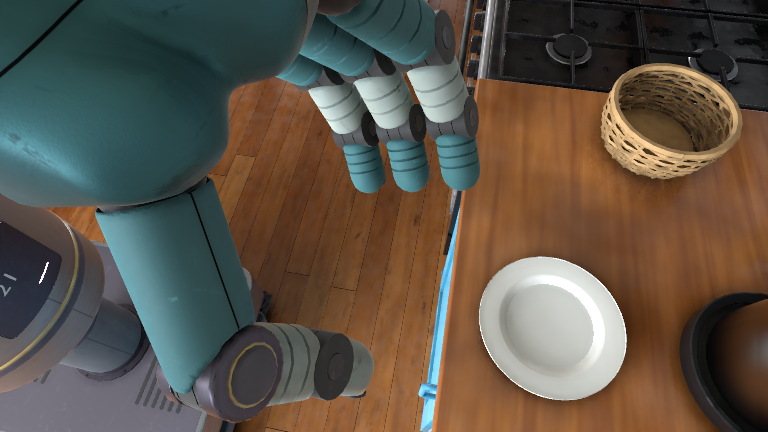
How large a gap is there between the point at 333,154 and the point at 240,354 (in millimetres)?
1673

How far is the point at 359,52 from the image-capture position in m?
0.232

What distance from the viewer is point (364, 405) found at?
1345mm

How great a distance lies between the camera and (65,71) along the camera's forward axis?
0.318 feet

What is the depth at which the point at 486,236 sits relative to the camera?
1.938 feet

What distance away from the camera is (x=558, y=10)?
914 mm

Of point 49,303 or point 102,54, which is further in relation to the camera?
point 49,303

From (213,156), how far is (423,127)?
0.195 meters

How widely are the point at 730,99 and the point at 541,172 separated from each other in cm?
25.9

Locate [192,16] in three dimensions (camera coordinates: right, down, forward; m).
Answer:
(-0.048, -0.050, 0.110)

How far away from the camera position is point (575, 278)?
0.548 m

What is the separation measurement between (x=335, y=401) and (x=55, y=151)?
1383 mm

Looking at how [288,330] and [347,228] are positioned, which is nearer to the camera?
[288,330]

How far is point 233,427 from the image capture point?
1.291 m

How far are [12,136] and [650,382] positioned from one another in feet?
1.946

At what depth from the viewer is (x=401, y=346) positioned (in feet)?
4.677

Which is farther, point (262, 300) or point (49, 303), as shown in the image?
point (262, 300)

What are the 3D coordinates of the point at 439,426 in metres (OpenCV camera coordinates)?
(0.061, 0.231, 0.483)

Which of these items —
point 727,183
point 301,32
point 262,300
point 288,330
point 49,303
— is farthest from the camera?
point 262,300

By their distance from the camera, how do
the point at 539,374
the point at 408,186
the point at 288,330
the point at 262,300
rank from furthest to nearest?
the point at 262,300, the point at 539,374, the point at 408,186, the point at 288,330

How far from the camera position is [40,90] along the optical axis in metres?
0.096

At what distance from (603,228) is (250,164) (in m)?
1.474

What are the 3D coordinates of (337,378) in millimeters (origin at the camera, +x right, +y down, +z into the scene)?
(-22, 78, 211)
